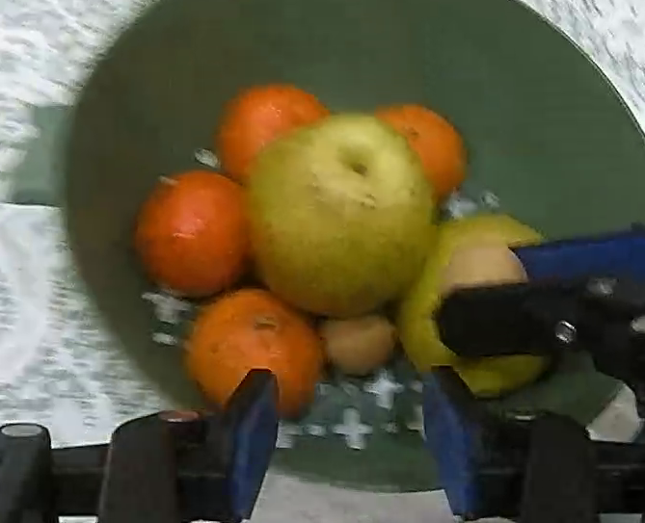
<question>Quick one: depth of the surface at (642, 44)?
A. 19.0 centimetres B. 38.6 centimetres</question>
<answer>B</answer>
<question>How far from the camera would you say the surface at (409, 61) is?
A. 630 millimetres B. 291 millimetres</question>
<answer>B</answer>
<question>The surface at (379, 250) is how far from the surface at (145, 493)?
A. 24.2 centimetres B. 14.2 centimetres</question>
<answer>B</answer>
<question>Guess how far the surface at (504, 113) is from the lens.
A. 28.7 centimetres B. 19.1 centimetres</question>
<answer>A</answer>
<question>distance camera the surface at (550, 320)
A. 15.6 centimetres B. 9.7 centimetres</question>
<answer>A</answer>
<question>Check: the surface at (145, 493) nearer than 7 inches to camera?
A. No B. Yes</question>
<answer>B</answer>
